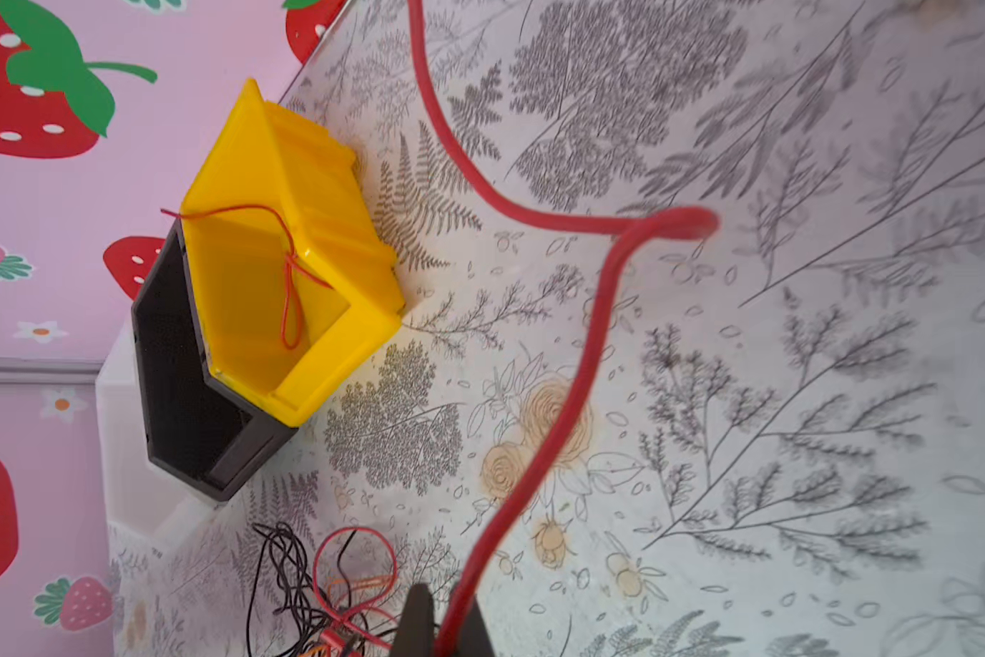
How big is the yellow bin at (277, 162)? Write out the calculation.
Physical size ≈ 17.3 cm
Edges: (210, 372), (355, 158)
Apparent size = √((355 - 210)² + (372 - 158)²) = 258 px
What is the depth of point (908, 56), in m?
0.160
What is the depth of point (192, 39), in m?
0.408
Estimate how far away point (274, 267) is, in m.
0.391
